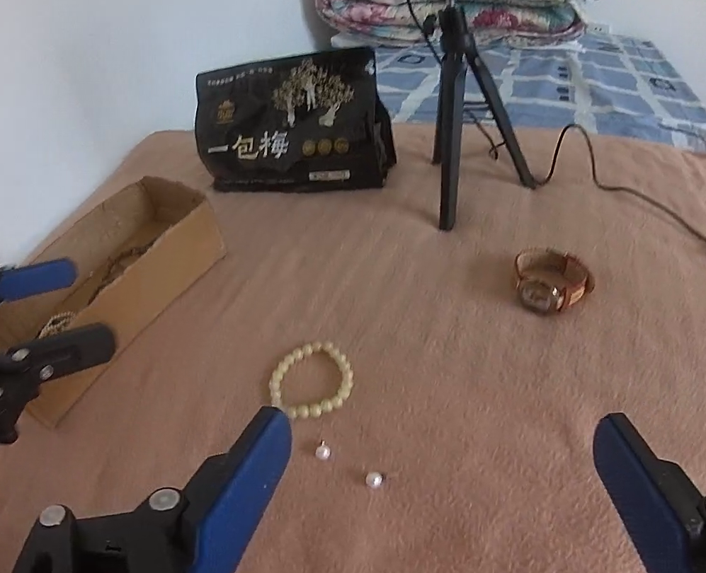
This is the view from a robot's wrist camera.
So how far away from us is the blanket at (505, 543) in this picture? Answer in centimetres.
18.6 cm
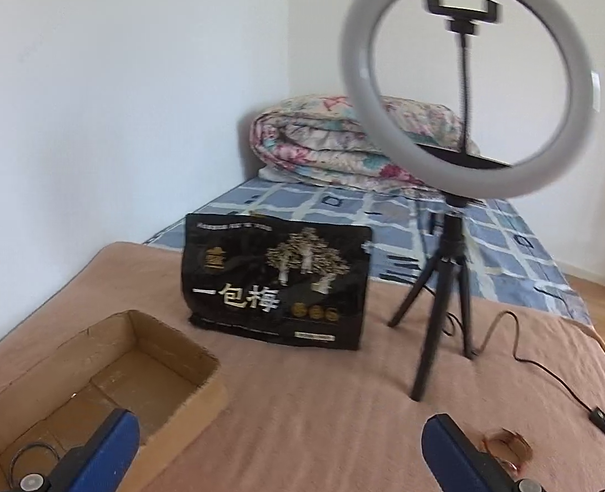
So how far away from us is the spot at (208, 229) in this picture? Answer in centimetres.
41.6 cm
